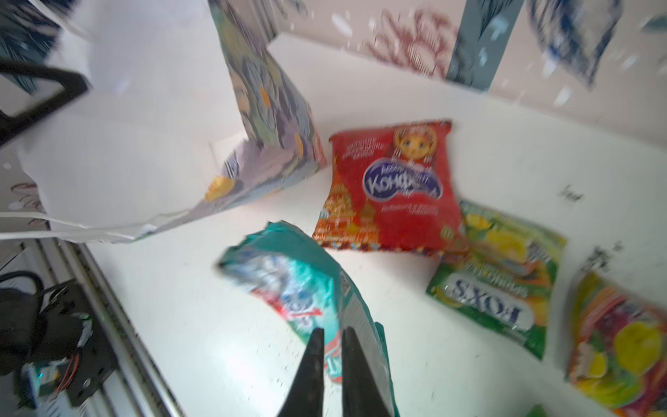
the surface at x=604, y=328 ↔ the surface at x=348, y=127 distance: 0.452 metres.
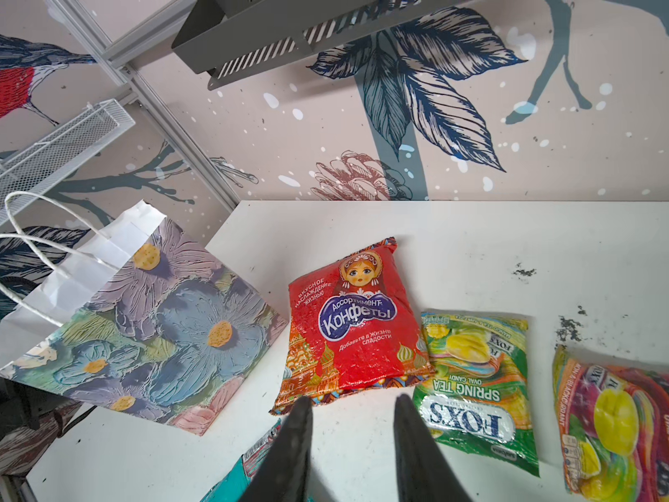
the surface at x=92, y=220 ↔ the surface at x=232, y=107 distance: 0.403 metres.
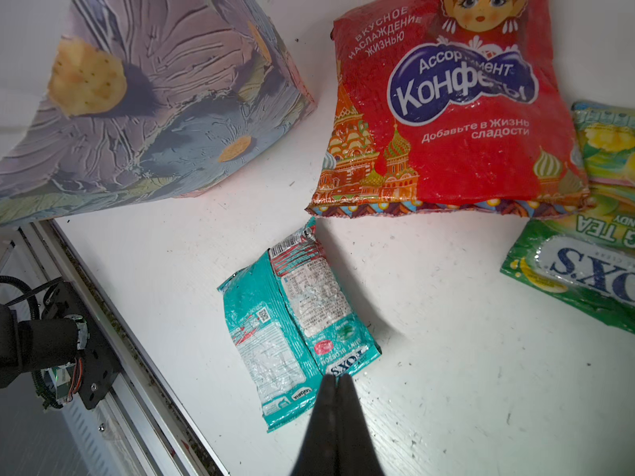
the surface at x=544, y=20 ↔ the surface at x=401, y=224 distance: 0.197 metres.
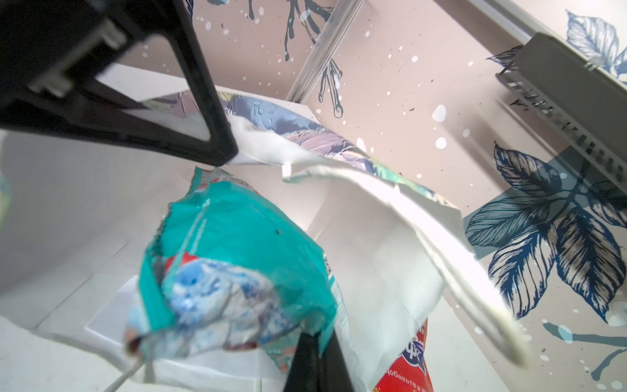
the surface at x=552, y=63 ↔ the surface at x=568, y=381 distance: 0.533 metres.
